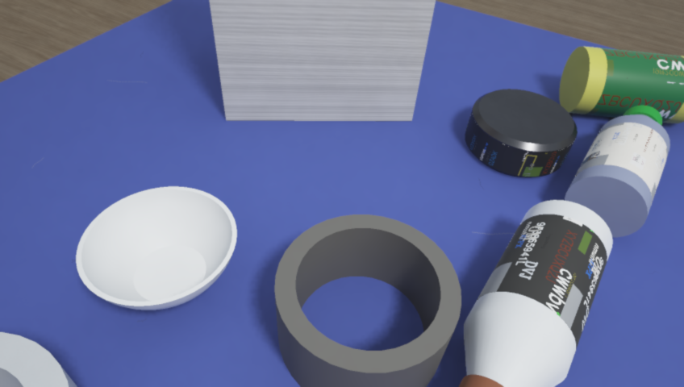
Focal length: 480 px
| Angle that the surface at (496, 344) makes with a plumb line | 53 degrees |
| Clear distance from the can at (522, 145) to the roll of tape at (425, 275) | 13.5 centimetres |
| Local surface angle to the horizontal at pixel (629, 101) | 88 degrees |
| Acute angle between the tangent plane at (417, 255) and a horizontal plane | 89 degrees |
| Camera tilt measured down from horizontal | 45 degrees |
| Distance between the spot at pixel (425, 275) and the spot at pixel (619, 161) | 16.9 centimetres |
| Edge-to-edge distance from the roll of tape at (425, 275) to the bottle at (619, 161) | 13.1 centimetres |
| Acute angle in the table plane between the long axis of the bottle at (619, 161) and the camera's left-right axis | 55 degrees |
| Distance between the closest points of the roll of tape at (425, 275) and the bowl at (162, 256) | 3.0 centimetres |
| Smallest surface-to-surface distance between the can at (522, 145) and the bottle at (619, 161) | 1.3 centimetres |
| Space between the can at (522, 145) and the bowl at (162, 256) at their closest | 21.0 centimetres |
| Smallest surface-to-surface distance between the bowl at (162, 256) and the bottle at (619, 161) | 23.3 centimetres |
